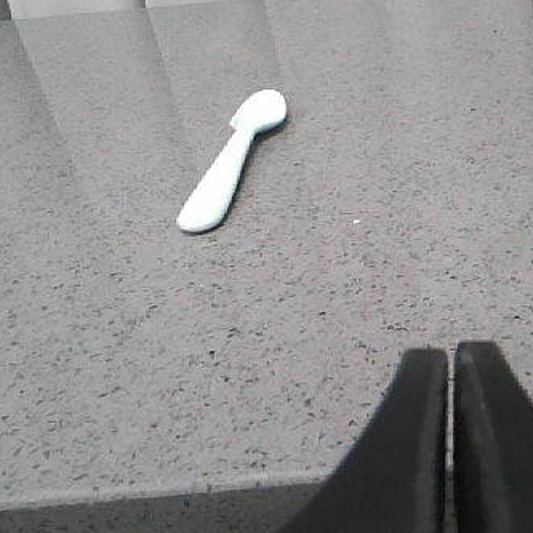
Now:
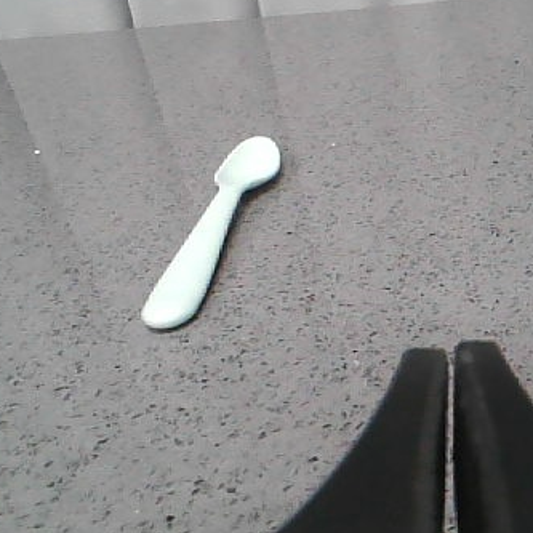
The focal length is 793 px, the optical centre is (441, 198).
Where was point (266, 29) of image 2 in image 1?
[268, 7]
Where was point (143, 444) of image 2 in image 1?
[186, 307]
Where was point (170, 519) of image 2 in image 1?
[212, 352]
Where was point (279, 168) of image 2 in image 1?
[286, 116]
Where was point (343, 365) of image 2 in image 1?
[344, 254]
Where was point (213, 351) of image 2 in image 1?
[238, 246]
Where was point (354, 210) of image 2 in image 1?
[351, 147]
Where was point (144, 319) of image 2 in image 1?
[179, 225]
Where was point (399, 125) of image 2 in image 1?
[390, 82]
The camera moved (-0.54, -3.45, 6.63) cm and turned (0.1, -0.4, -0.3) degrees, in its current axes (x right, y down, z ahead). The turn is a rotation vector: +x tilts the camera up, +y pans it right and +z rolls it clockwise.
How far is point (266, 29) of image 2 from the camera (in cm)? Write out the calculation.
Same point in image 1: (268, 7)
Lens distortion: small
With the camera's turn undone = (268, 7) rotated by (-0.1, 0.4, 0.3) degrees = (275, 8)
Parallax in y = 8 - 29 = -21 px
Pixels from centre = 8 - 198 = -190 px
Depth = (focal length * move down - pixels from centre * move ahead) / parallax = (793 * (-3.45) - (-190) * 6.63) / (-21) = (-2735.85 - (-1259.7)) / (-21) = -1476.15 / (-21) = 70.3 cm
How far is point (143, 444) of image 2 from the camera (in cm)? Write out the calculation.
Same point in image 1: (186, 307)
Lens distortion: small
With the camera's turn undone = (186, 307) rotated by (-0.1, 0.4, 0.3) degrees = (191, 307)
Parallax in y = 307 - 444 = -137 px
Pixels from centre = 307 - 198 = 109 px
Depth = (focal length * move down - pixels from centre * move ahead) / parallax = (793 * (-3.45) - 109 * 6.63) / (-137) = (-2735.85 - 722.67) / (-137) = -3458.52 / (-137) = 25.2 cm
